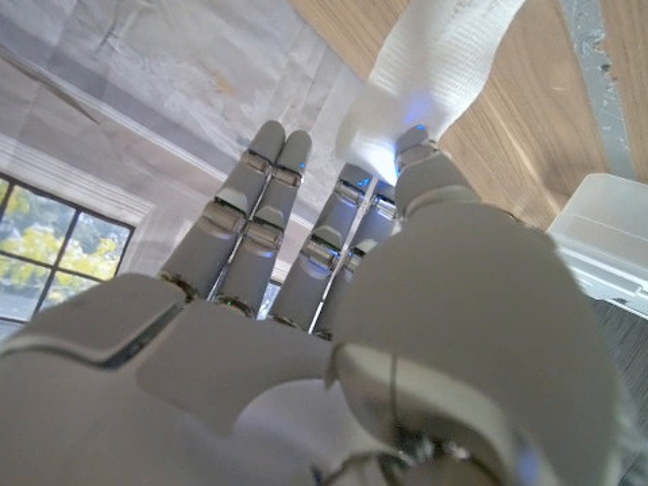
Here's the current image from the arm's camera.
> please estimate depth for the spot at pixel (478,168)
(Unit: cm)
52.4 centimeters
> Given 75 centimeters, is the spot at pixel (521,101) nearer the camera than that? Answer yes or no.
yes
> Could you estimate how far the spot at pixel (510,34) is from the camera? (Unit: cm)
25.4 centimeters
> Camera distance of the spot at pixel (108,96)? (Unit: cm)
27.9 centimeters
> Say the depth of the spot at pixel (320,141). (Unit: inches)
16.9 inches
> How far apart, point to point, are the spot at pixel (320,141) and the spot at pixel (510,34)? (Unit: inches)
9.1 inches
